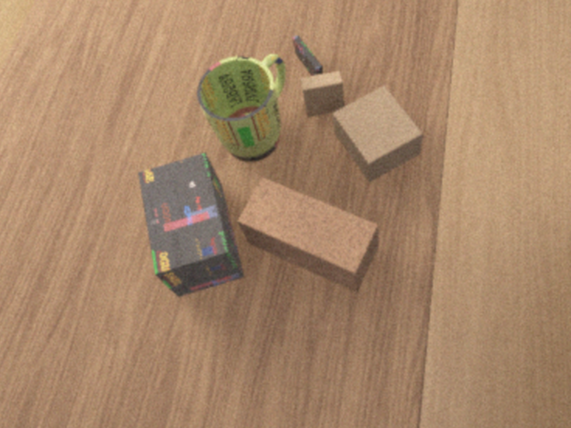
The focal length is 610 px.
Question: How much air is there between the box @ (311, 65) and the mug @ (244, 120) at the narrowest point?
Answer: 1.4 inches

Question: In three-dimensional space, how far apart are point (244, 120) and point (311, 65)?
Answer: 5.7 inches

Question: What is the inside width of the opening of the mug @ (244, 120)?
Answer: 2.7 inches

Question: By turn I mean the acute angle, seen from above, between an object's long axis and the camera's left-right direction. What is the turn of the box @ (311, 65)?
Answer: 61 deg

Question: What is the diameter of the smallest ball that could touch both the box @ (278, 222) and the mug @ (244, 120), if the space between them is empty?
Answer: 1.8 inches

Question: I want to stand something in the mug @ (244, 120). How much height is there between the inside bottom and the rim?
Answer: 3.5 inches

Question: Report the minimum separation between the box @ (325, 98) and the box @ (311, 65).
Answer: 1.0 inches

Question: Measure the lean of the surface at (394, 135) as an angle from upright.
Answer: 90 deg

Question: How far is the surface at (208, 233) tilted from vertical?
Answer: 90 deg

